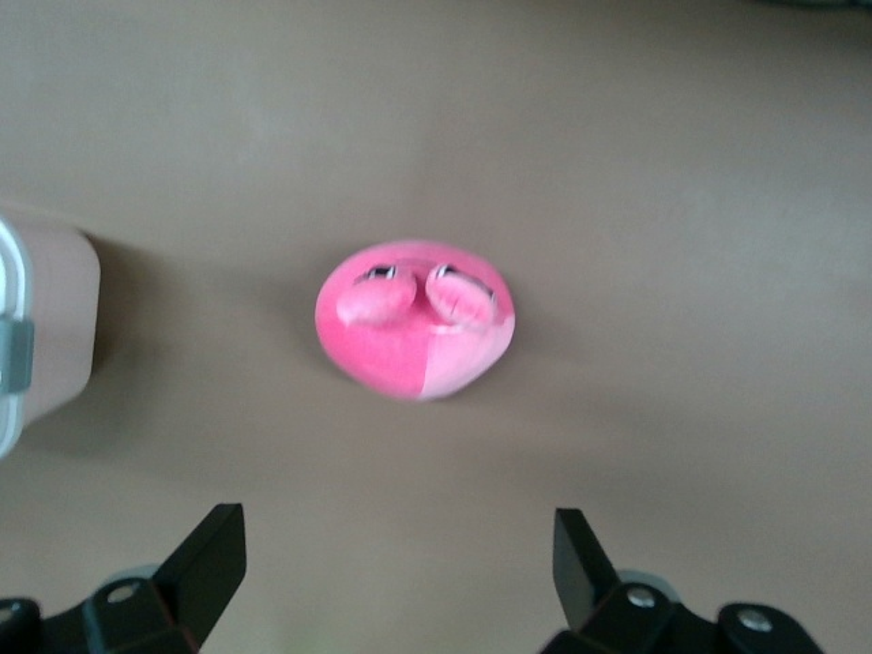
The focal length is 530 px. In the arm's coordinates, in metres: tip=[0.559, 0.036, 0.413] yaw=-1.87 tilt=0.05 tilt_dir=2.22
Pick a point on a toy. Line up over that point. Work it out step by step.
Toy: at (416, 335)
Where the gripper would land: (431, 353)
Offset right in the image ≈ -0.011 m
Offset up in the image ≈ 0.015 m
Image right, in the arm's axes = (cos(yaw), sin(yaw)) = (cos(-1.87), sin(-1.87)) = (-0.295, -0.956)
Image up, in the arm's axes = (-sin(yaw), cos(yaw)) = (0.956, -0.295)
Move = offset right × image right + offset up × image up = -0.011 × (-0.295, -0.956) + 0.015 × (0.956, -0.295) = (0.018, 0.006) m
New position = tip + move = (0.559, 0.036) + (0.018, 0.006) = (0.577, 0.042) m
Length of the move = √(0.018² + 0.006²) = 0.019 m
Lined up before moving (within 0.02 m)? 0.019 < 0.02, so yes
